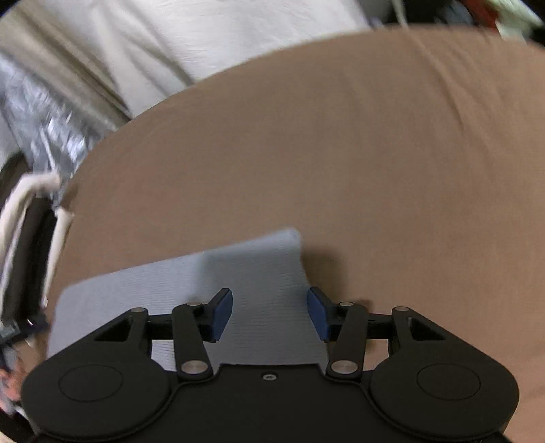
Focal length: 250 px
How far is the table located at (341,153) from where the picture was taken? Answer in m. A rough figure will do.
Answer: Depth: 0.20 meters.
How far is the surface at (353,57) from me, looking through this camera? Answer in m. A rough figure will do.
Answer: Roughly 0.26 meters from the viewpoint.
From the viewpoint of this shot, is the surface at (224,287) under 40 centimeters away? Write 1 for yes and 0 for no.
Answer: 1
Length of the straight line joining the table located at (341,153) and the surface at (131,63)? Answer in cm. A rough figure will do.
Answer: Around 83 centimeters, point to point.
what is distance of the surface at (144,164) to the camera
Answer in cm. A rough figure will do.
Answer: I'd say 38 centimeters.
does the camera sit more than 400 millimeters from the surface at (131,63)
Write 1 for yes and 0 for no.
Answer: 1
